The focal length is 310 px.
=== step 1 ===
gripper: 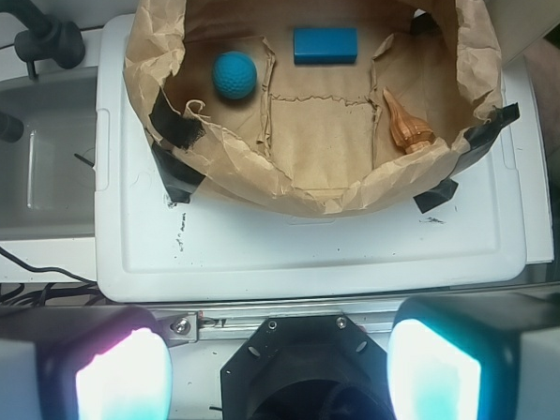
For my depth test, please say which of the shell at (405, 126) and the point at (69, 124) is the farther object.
The point at (69, 124).
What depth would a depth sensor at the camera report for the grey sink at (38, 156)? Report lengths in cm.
Approx. 37.0 cm.
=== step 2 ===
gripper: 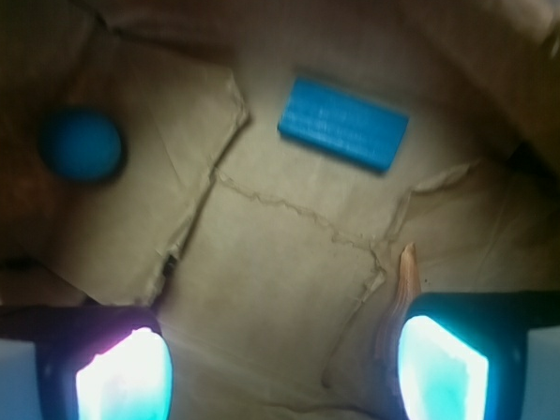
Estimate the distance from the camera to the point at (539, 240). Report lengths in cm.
Approx. 14.9 cm.
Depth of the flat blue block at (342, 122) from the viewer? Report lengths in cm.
Approx. 16.3 cm.
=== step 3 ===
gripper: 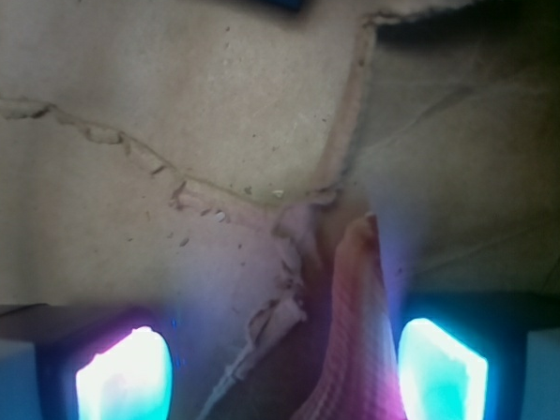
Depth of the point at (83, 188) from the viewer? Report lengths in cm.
Approx. 7.1 cm.
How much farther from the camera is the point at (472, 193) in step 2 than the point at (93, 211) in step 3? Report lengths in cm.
9.5 cm.
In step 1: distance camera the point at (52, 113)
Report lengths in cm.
Approx. 36.1 cm.
